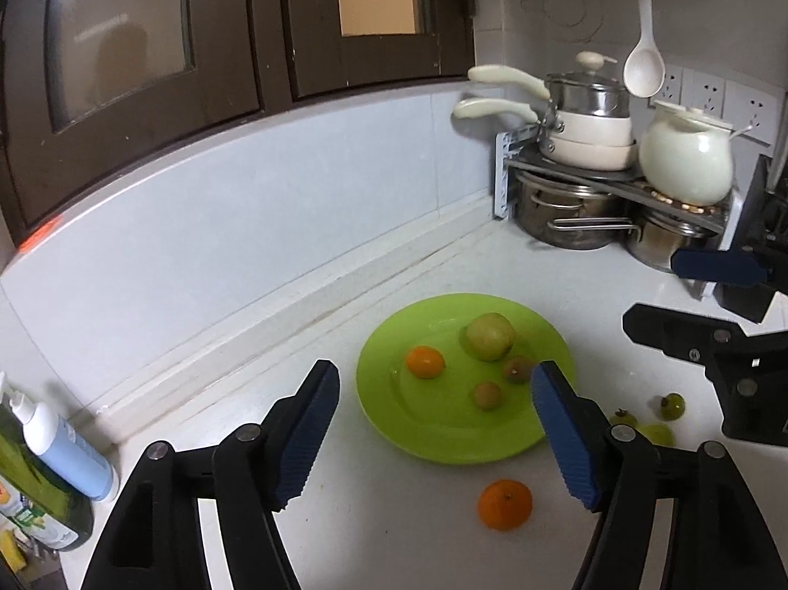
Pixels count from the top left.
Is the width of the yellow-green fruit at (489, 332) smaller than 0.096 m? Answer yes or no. yes
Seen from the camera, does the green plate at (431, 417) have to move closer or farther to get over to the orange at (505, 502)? closer
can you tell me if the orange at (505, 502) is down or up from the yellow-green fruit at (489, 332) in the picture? down
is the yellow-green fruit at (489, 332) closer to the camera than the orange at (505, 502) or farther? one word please farther
